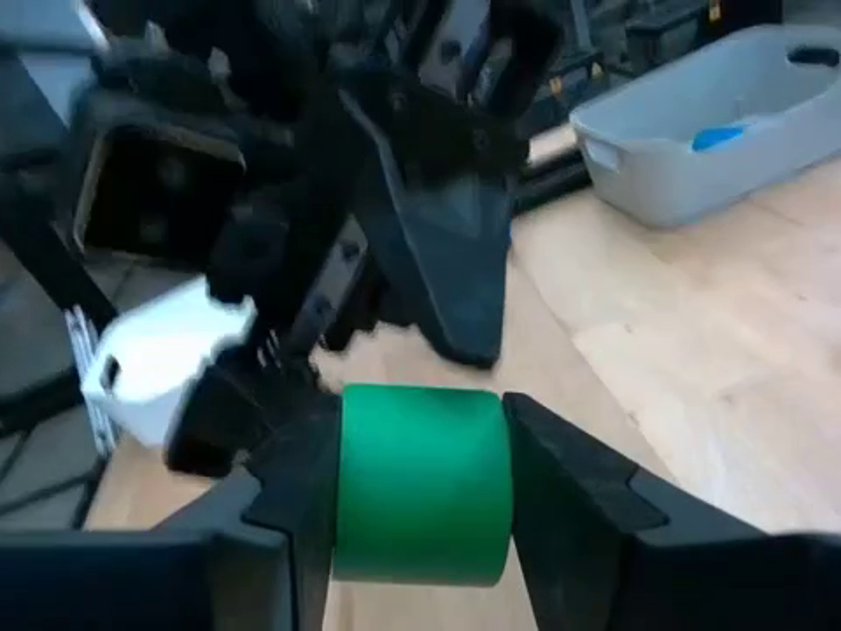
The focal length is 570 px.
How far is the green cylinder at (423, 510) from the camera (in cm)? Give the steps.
Real span ≈ 3.4 cm
Opposite edges: (420, 582), (430, 387)
Span in the image = √((430 − 420)² + (582 − 387)²) = 195 px
Distance = focal length × real span / span in the image = 570 × 3.4 / 195 = 9.9 cm
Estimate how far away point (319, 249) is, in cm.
17.2
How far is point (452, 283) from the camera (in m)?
0.115
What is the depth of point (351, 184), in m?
0.134
